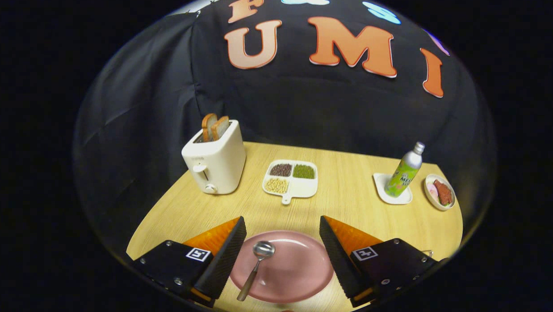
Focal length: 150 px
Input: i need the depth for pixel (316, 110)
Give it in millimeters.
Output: 584 mm.
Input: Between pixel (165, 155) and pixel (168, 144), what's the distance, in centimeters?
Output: 7.2 cm.
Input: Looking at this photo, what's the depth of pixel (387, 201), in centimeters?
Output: 31.5 cm.
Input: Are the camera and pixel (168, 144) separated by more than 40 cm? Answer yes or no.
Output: Yes.
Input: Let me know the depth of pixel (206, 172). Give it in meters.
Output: 0.332 m.
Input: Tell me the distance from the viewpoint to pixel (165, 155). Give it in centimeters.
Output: 63.9 cm.
